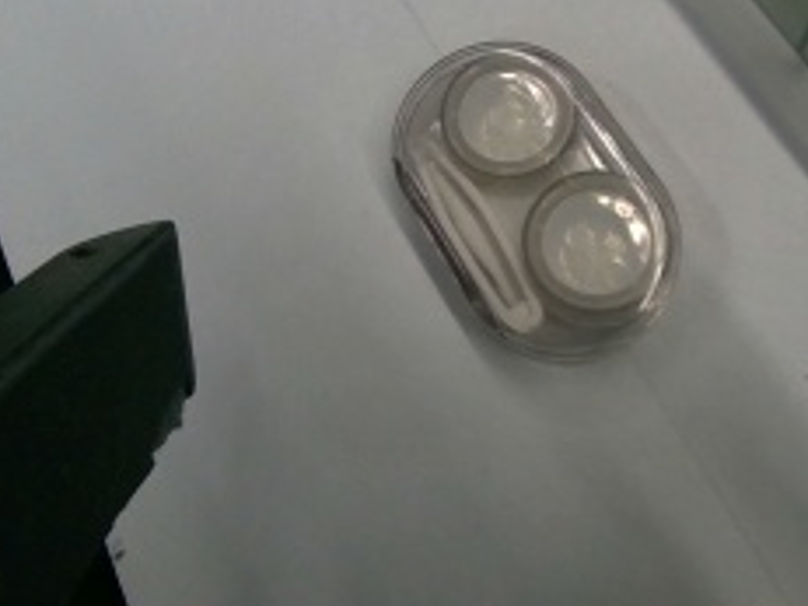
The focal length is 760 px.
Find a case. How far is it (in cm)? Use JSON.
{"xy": [533, 201], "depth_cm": 13.9}
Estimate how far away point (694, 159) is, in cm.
15.5
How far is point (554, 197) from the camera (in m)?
0.138
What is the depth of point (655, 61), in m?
0.162
